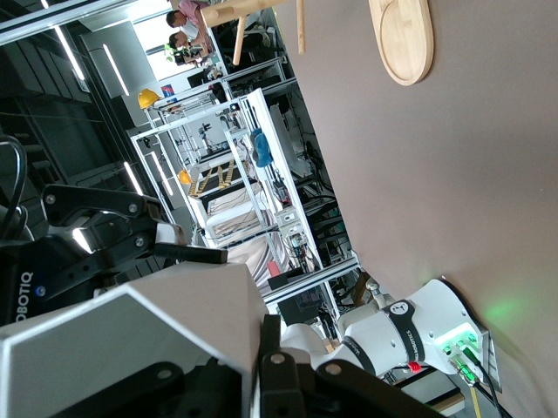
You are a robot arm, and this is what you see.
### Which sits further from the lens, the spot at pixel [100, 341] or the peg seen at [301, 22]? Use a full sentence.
Of the peg seen at [301, 22] and the spot at pixel [100, 341], the one with the larger depth is the peg seen at [301, 22].

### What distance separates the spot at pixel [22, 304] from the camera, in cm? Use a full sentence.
From the lens, the spot at pixel [22, 304] is about 20.4 cm away.

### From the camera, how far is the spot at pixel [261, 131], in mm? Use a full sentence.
From the viewpoint of this photo, the spot at pixel [261, 131] is 2706 mm away.

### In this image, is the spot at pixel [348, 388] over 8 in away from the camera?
No

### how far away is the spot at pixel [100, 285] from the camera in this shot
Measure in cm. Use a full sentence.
The z-distance from the camera to the spot at pixel [100, 285] is 22.7 cm.

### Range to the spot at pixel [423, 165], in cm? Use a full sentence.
The spot at pixel [423, 165] appears at a camera distance of 64.8 cm.

